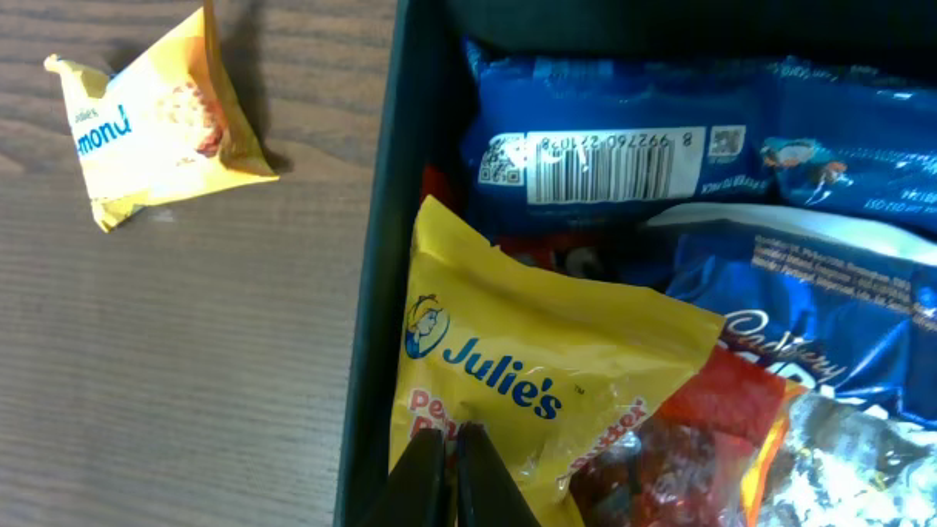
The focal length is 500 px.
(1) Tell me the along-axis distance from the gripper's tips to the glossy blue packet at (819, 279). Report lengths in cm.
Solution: approximately 2.3 centimeters
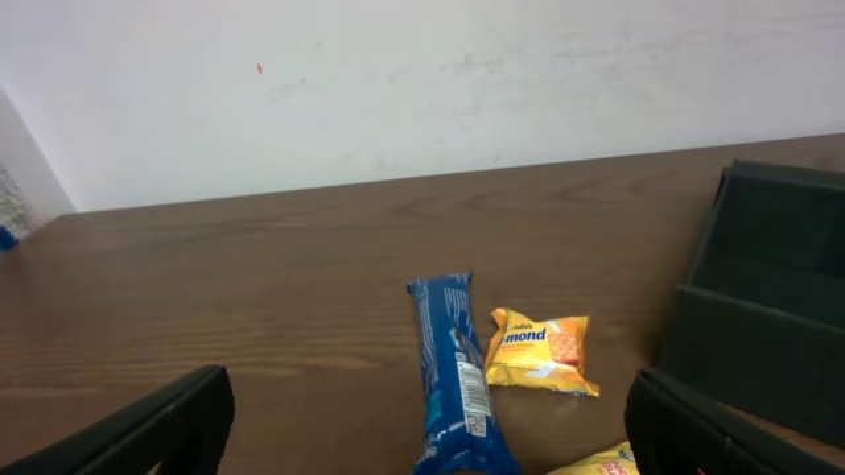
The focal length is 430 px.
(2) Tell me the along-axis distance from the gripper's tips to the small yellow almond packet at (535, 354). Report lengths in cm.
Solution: approximately 14.6 centimeters
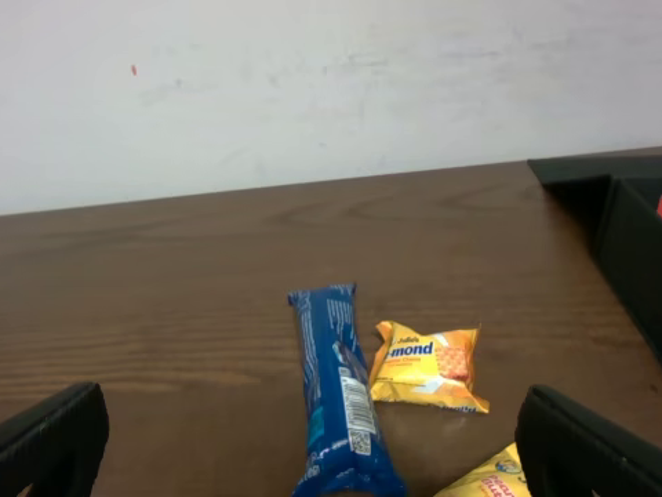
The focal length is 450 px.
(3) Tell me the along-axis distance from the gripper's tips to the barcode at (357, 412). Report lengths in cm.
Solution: approximately 10.7 centimeters
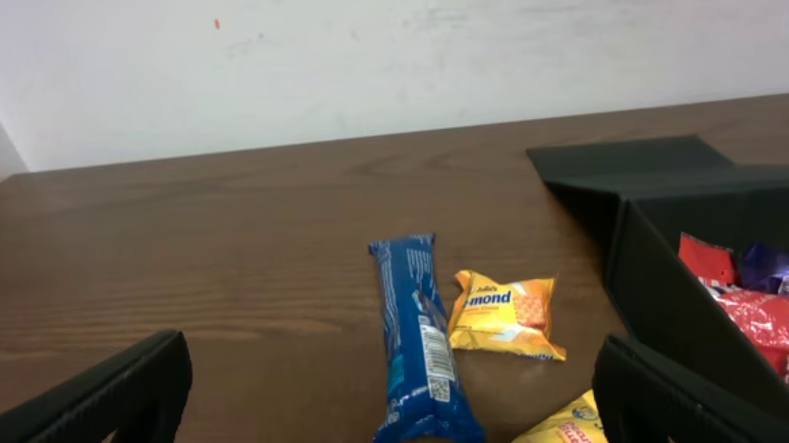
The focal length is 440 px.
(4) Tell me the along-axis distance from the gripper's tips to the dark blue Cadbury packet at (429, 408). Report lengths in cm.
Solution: approximately 8.3 centimeters
